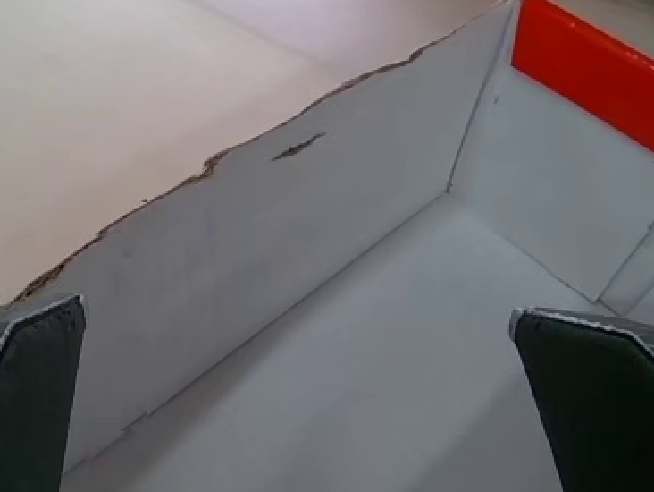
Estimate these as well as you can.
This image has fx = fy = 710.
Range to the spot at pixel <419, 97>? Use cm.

Roughly 19.5 centimetres from the viewpoint.

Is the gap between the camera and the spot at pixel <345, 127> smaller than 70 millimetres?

No

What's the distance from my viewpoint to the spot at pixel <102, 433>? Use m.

Around 0.170 metres.

